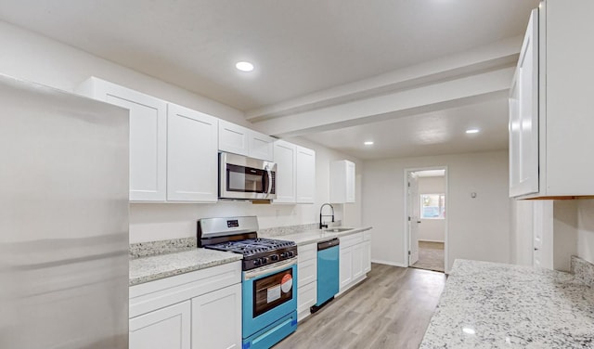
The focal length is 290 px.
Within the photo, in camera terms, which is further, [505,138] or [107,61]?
[505,138]

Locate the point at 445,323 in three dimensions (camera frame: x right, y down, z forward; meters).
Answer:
(0.56, 0.56, 1.08)

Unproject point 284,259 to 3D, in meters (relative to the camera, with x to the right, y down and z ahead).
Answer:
(-0.13, 0.85, 2.85)

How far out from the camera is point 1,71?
1687mm

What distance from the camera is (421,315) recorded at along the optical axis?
3.53 meters

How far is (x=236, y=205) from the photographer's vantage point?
3.25 m

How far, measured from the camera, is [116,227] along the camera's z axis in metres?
1.14

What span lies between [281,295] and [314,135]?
2.40 m

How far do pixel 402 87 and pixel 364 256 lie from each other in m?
3.34

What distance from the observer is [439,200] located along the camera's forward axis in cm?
1011

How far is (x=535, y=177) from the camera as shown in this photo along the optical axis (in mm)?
1036

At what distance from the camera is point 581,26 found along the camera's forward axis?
3.10 ft

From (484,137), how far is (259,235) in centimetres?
369

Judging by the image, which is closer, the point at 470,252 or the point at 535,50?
the point at 535,50

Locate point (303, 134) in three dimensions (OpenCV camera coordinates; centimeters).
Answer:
(7, -48, 337)

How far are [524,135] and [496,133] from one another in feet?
11.3

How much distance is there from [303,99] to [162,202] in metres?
1.66

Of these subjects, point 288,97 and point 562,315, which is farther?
point 288,97

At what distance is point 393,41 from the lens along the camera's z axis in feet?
6.31

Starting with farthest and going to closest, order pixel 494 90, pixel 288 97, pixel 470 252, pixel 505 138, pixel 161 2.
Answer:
pixel 470 252
pixel 505 138
pixel 288 97
pixel 494 90
pixel 161 2

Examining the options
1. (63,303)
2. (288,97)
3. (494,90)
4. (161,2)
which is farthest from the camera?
(288,97)

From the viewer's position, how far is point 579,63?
0.94 metres

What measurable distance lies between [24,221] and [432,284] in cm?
533
